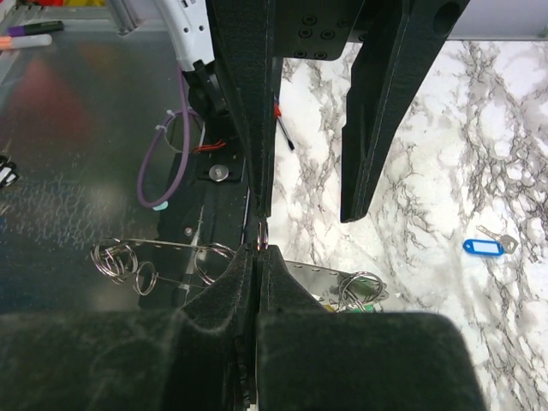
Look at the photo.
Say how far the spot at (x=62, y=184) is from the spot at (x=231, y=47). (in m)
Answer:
0.534 m
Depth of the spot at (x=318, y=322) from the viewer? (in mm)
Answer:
32 mm
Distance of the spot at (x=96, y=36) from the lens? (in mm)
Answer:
692 mm
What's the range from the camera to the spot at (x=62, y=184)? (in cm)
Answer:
52.8 cm
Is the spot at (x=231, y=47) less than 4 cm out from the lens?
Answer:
nope
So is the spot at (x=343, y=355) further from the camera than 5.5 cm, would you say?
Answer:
nope
